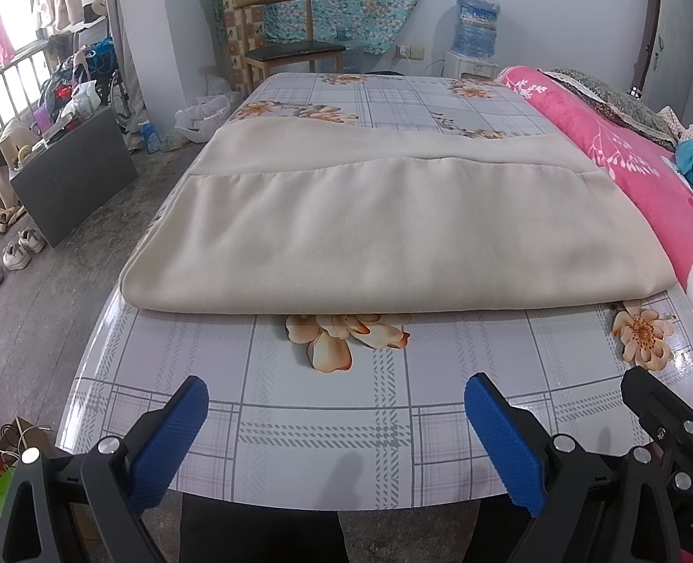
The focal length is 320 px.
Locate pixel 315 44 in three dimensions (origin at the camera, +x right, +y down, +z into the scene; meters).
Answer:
(-0.147, -1.194, 1.289)

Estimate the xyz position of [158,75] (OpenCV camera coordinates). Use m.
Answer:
(-0.985, -1.113, 1.232)

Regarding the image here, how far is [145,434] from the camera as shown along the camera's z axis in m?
0.07

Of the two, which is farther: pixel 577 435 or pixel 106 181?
pixel 106 181

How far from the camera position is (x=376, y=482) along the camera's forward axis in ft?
0.50

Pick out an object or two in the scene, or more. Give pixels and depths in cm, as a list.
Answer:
- big beige cloth (387, 240): 22.3 cm

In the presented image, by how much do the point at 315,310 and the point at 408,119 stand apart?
0.37m

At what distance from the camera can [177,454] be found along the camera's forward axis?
0.244 feet

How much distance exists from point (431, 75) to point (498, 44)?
0.52 metres

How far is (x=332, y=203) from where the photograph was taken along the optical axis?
0.809 ft

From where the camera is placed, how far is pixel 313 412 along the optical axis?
0.18 m

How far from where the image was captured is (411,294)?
0.21 meters

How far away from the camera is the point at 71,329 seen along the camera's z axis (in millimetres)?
742

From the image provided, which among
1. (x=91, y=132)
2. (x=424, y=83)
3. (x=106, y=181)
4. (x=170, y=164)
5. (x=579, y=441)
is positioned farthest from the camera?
(x=170, y=164)

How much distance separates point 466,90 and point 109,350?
29.67 inches

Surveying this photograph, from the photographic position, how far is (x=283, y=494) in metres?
0.15

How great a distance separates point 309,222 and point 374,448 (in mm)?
166

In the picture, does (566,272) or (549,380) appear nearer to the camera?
(549,380)
